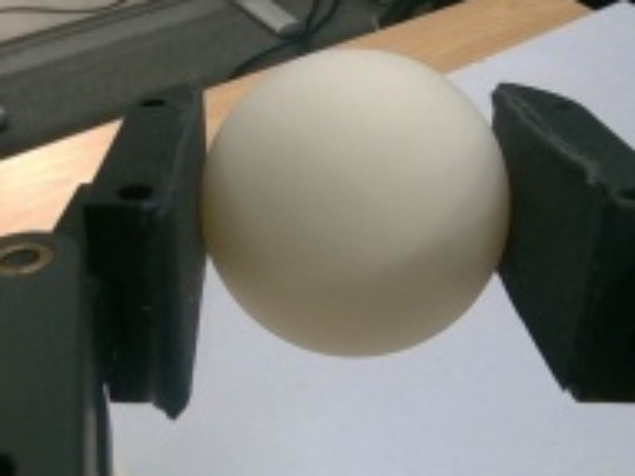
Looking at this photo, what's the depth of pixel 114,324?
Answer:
8.3 centimeters
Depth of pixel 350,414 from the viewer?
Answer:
32.4 centimeters
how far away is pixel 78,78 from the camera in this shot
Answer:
166.7 centimeters
